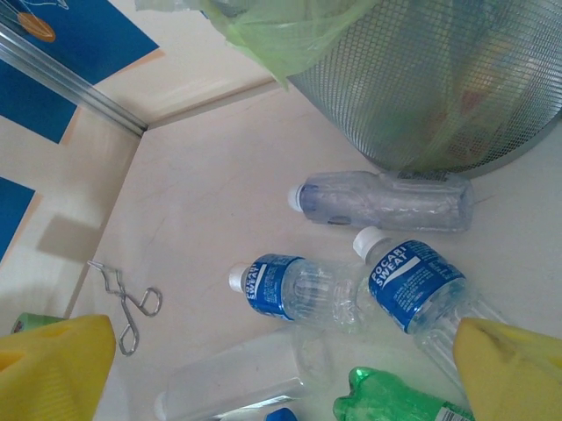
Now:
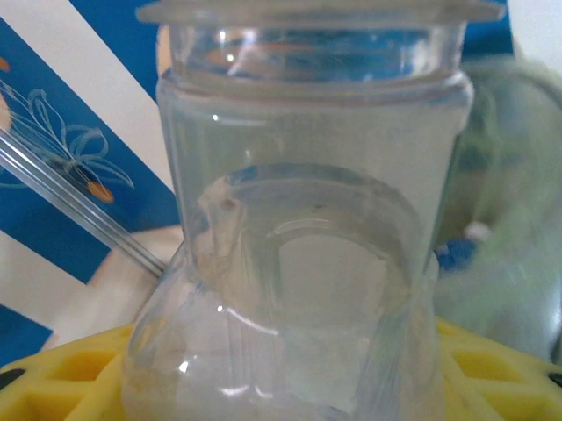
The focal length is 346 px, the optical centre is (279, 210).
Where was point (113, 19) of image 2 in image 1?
out of view
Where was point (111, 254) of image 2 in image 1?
[80, 112]
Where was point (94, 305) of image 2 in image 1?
[73, 165]
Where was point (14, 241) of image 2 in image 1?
out of view
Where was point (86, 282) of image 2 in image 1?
[57, 141]
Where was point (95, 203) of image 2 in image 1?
[38, 46]
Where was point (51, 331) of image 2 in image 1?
[33, 191]
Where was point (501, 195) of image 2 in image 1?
out of view
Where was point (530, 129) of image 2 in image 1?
out of view
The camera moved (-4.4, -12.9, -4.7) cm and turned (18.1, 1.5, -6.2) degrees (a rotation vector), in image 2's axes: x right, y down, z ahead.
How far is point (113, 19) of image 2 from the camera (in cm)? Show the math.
In image 1: out of view, so can't triangulate
Depth ~ 40.6 cm
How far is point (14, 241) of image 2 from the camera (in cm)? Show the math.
In image 1: out of view, so can't triangulate
Depth ~ 66.3 cm
